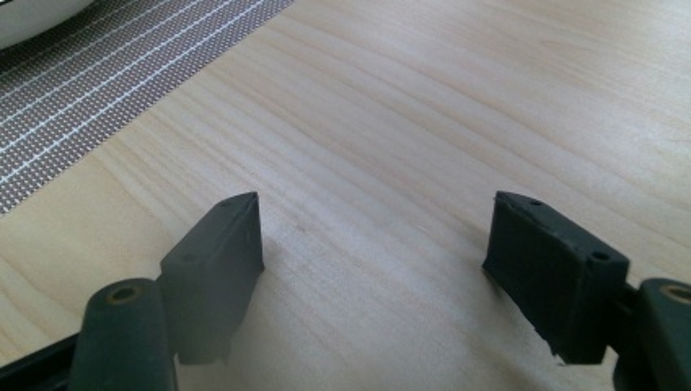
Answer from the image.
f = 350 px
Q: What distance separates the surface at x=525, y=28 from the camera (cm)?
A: 16.0 centimeters.
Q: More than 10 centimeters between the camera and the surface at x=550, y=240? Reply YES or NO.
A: NO.
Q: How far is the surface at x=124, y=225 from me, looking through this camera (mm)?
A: 112 millimeters.
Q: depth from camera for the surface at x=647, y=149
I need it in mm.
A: 126 millimeters.
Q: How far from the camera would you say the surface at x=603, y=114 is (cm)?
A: 13.4 centimeters.
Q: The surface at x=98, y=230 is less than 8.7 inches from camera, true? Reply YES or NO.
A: YES.
